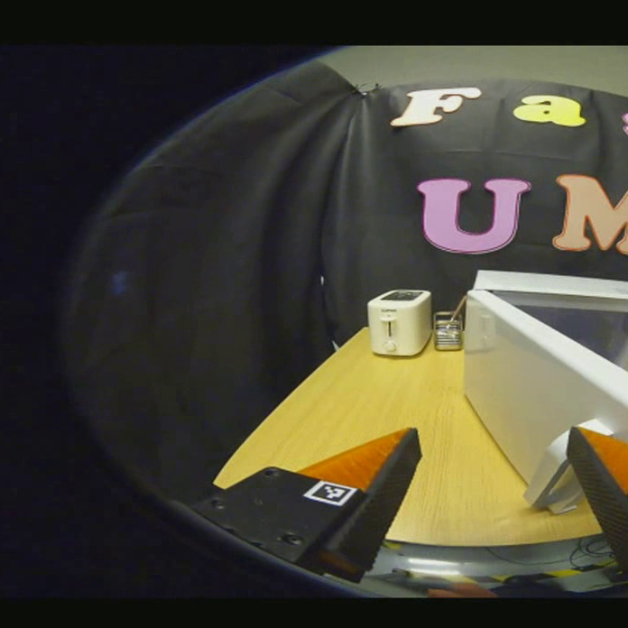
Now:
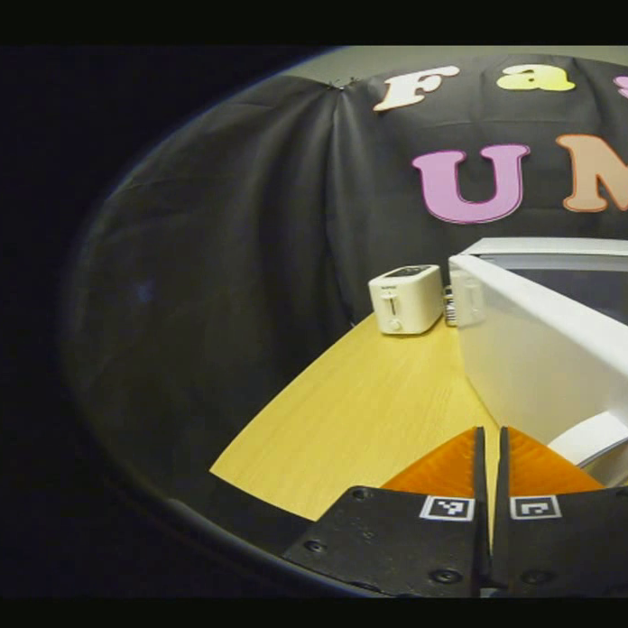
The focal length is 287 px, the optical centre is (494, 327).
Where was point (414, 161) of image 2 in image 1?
[420, 186]
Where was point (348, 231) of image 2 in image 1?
[343, 247]
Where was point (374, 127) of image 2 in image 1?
[387, 144]
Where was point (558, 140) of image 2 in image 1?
[559, 179]
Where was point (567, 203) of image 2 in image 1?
[556, 241]
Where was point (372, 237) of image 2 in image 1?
[365, 257]
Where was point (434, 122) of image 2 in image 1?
[446, 147]
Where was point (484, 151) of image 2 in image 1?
[489, 183]
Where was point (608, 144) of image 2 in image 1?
[602, 186]
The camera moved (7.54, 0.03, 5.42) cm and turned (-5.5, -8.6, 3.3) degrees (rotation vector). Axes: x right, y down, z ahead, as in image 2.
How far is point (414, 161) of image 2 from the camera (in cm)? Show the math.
Same point in image 1: (420, 186)
Lens distortion: too large to triangulate
Estimated depth: about 62.8 cm
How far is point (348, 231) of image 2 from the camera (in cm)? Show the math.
Same point in image 1: (343, 247)
Lens distortion: too large to triangulate
Estimated depth: about 72.5 cm
